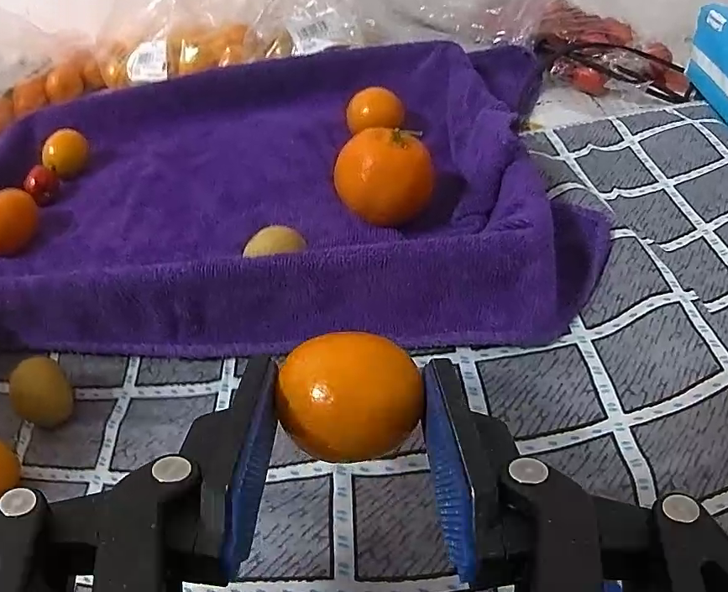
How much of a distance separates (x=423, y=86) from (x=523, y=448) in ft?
0.757

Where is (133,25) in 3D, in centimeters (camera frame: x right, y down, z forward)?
(-22.3, -25.5, 41.1)

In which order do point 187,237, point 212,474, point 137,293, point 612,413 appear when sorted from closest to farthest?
point 212,474
point 612,413
point 137,293
point 187,237

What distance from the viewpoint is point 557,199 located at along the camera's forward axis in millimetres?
221

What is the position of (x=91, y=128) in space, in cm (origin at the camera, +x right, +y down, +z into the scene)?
(-20.1, -11.9, 32.8)

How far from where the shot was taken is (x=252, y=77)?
319mm

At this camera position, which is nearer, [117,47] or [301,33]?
[301,33]

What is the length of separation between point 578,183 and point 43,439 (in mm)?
258

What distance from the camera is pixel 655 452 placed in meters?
0.132

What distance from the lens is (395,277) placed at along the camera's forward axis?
167 mm

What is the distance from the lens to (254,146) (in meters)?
0.294

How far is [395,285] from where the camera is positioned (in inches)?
6.64

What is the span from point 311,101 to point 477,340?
8.50 inches

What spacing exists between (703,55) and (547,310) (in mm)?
231

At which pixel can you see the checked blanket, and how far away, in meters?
[717, 384], 0.137 meters

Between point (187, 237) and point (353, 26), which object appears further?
point (353, 26)

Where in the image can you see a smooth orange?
[348, 395]

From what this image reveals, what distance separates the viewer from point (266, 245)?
0.194m

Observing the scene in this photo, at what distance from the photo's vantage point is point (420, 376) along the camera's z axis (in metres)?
0.113
